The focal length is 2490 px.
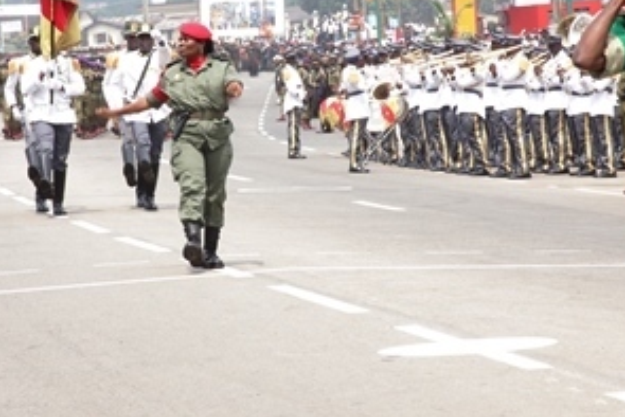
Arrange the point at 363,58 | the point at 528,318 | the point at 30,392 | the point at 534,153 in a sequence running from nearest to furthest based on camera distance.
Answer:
the point at 30,392
the point at 528,318
the point at 534,153
the point at 363,58

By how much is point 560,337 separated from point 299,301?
2.73 m

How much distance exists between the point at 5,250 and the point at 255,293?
5.49 m

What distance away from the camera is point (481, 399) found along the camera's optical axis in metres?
10.7

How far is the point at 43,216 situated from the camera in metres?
25.5

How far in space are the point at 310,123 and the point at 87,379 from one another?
5532 centimetres

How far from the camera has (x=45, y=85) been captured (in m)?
25.5

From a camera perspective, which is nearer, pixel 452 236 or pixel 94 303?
pixel 94 303

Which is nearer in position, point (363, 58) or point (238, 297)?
point (238, 297)

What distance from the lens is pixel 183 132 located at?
701 inches

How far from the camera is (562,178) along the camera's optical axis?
3385 cm

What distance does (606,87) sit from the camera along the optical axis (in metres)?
33.0

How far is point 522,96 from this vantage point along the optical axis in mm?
34686

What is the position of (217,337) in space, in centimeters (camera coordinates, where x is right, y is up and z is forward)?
(-52, -70, 1353)

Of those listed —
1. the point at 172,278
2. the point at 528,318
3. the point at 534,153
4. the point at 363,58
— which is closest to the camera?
the point at 528,318

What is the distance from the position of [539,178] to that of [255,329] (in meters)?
20.7

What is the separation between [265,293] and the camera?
628 inches

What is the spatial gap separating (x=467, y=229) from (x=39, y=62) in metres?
5.61

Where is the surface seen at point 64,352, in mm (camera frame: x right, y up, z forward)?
(-1321, -768, 13284)

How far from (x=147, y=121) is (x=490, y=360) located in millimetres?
13207

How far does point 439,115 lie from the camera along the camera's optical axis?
3810cm

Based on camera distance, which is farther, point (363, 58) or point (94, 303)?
point (363, 58)

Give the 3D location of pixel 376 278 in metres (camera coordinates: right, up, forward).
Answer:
(0.43, -0.47, 16.96)
